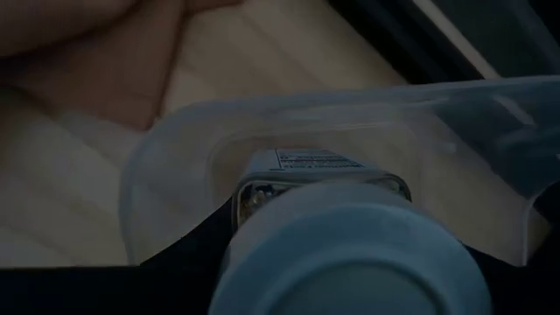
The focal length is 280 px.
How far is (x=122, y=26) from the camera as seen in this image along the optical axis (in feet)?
0.396

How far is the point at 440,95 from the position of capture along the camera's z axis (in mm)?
157

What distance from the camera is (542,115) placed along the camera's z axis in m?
0.161

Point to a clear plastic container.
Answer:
[350, 106]

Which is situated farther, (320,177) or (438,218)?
(438,218)

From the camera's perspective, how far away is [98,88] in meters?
0.126

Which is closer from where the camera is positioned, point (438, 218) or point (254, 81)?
point (254, 81)

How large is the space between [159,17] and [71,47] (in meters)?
0.038

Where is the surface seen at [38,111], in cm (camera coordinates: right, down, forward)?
(-11.3, -2.2, 13.0)

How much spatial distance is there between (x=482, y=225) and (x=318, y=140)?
0.119 metres

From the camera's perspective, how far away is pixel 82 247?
0.140m

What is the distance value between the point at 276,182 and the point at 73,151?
0.115 meters

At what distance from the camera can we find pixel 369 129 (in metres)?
0.152

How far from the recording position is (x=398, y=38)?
0.142 metres

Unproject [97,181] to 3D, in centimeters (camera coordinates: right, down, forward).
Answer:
(-9.0, 1.1, 13.7)

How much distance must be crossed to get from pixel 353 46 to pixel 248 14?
5.5cm

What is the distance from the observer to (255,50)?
141 millimetres

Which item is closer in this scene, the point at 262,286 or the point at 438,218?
the point at 262,286
